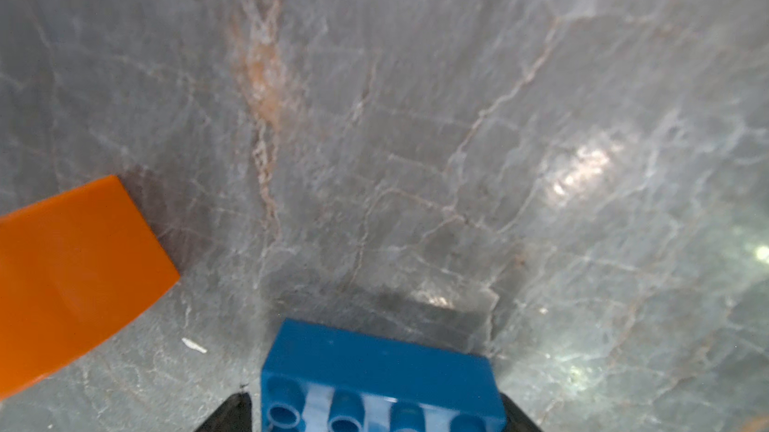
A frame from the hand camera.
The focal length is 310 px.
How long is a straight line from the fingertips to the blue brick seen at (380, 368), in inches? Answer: about 0.8 inches
